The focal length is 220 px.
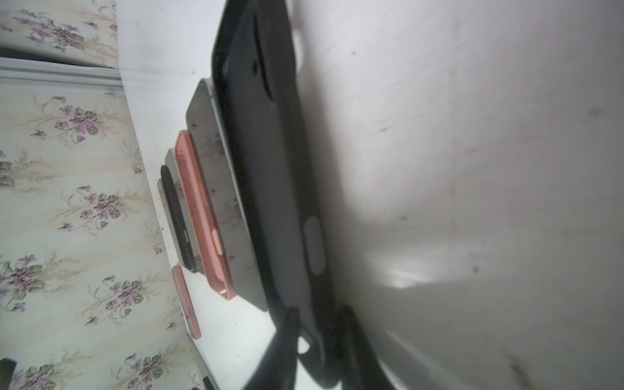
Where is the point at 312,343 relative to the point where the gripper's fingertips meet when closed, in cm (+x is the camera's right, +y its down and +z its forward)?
(-0.1, 1.3, 0.4)

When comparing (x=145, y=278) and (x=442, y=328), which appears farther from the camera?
(x=145, y=278)

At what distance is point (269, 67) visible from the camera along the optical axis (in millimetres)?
77

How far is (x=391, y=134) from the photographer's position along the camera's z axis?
6.5cm

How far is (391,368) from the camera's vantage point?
0.086m

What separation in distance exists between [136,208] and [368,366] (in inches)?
31.03

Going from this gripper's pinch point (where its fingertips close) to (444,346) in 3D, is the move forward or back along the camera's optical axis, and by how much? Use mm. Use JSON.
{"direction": "back", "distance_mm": 27}

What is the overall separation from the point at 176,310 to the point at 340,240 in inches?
31.22

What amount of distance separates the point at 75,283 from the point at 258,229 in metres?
0.732

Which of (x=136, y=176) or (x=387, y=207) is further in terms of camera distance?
(x=136, y=176)

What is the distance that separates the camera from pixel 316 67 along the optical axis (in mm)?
78

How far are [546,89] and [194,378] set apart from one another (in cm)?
94.7

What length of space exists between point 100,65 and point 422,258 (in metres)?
0.877

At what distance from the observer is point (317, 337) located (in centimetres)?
9.4

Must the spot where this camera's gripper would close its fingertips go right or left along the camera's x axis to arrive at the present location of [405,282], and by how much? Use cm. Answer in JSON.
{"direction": "right", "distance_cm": 3.1}

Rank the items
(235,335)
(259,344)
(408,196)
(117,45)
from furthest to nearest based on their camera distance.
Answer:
(117,45), (235,335), (259,344), (408,196)

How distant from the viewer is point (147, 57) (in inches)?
11.79

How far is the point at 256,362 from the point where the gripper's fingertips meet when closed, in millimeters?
167

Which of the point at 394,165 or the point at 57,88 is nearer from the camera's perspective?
the point at 394,165

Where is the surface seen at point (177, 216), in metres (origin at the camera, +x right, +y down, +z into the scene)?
(-0.200, 0.032, 0.316)

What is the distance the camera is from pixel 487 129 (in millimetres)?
49

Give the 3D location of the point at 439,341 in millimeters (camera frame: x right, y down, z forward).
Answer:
(39, 44, 68)

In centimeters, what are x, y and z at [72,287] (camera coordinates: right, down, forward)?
(-60.7, 21.9, 54.5)

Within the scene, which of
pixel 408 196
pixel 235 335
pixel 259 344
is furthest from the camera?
pixel 235 335

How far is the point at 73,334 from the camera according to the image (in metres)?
0.537

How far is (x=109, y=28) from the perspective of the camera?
0.484 metres
